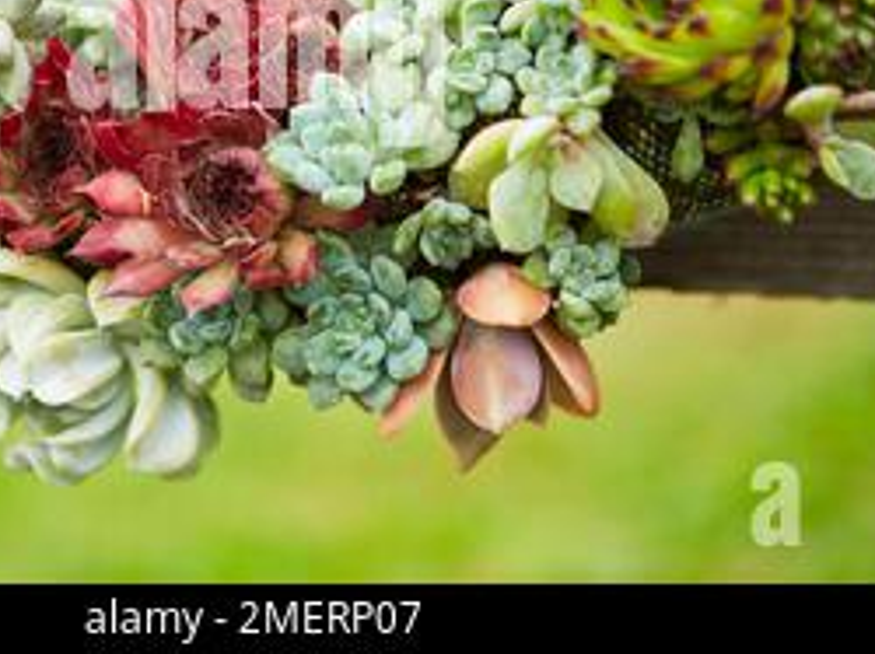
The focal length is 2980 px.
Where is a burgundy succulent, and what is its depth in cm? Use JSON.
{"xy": [194, 211], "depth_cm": 55.9}
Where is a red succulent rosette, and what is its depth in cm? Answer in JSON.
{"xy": [250, 15], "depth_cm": 57.0}
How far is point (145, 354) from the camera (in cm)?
58.2
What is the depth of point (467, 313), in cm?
56.1
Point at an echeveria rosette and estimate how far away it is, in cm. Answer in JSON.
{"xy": [68, 375], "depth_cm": 57.7}
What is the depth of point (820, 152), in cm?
53.7
